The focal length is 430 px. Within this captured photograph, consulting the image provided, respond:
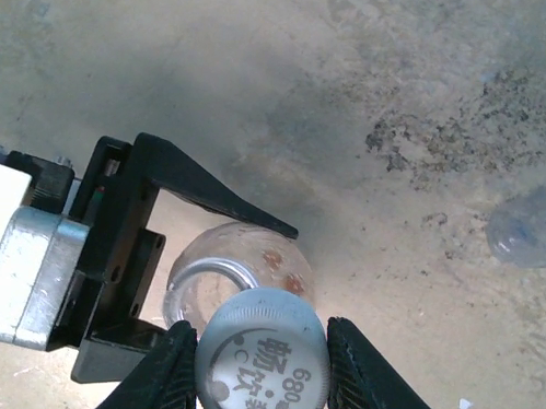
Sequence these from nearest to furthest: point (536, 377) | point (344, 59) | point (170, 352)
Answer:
point (170, 352)
point (536, 377)
point (344, 59)

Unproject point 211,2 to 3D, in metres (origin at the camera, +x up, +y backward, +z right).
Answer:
(0.204, -0.426, -0.062)

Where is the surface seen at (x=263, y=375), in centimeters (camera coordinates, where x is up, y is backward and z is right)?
(-3.6, -9.2, -0.2)

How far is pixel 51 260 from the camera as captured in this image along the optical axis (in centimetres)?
13.0

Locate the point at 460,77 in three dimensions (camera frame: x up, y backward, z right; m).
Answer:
(0.118, -0.398, 0.172)

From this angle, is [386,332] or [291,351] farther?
[386,332]

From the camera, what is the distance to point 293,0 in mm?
421

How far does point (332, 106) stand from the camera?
399mm

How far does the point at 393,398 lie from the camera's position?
62 mm

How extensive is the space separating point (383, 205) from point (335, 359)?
306 millimetres

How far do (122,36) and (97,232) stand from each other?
12.39 inches

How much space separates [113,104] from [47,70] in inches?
3.27

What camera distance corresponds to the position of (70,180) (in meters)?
0.14

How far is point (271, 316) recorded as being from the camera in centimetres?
9.3

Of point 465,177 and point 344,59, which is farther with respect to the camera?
point 344,59

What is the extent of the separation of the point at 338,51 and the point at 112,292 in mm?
312

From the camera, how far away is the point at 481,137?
38.7 cm

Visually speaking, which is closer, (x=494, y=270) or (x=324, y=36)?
(x=494, y=270)

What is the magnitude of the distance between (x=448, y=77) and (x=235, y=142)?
8.09 inches

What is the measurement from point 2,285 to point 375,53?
14.65 inches

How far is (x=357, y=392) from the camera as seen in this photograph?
0.231ft

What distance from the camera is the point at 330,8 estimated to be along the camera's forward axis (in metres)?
0.42

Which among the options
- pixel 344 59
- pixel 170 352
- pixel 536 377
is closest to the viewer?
pixel 170 352
